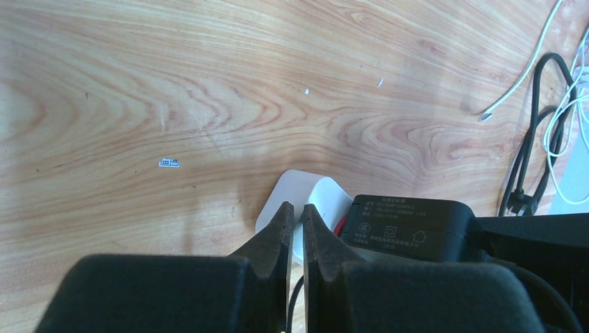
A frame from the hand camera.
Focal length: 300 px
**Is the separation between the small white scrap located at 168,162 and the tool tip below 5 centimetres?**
No

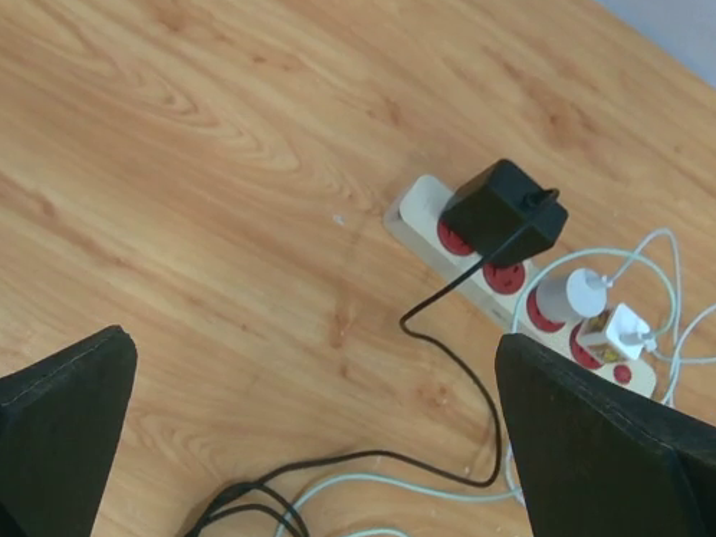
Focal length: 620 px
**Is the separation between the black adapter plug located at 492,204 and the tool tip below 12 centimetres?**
No

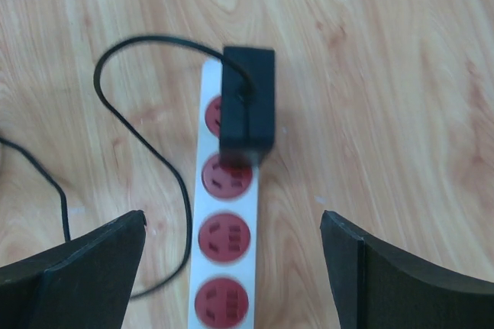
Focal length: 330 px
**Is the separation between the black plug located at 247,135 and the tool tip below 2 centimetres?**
No

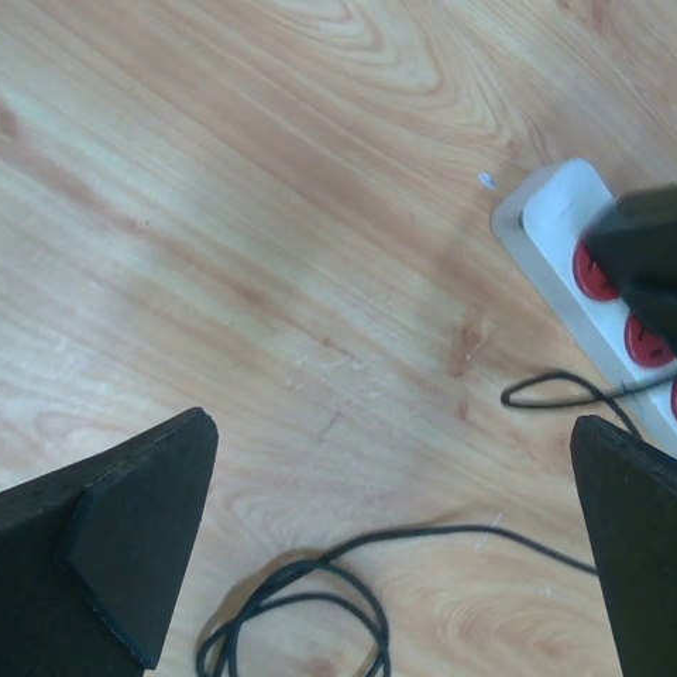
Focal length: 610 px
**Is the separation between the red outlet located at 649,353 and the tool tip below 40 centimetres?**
Yes

